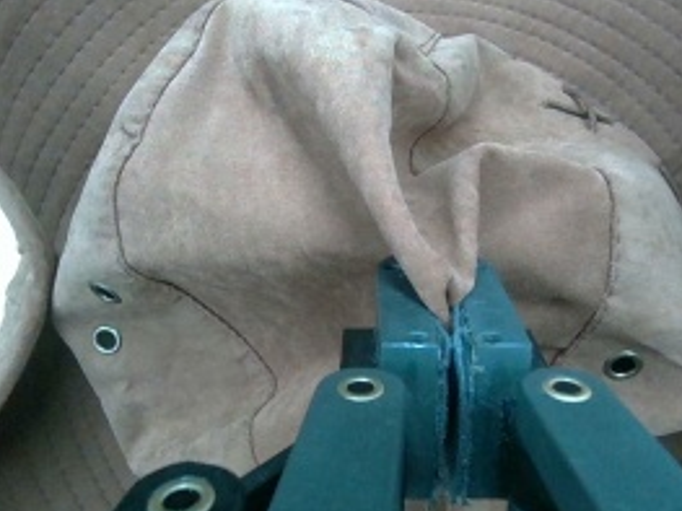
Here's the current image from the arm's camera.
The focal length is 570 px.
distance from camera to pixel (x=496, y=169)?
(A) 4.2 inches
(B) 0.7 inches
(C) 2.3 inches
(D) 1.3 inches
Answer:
A
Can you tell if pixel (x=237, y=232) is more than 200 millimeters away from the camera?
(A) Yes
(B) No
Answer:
B
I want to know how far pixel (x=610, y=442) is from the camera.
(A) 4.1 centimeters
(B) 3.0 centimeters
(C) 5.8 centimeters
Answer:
C
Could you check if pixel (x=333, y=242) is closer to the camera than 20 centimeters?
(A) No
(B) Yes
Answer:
B
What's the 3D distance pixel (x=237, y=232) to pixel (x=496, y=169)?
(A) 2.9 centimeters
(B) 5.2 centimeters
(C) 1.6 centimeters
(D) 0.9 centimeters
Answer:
B
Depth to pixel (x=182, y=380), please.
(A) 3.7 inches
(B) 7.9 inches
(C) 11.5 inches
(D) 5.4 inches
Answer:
D
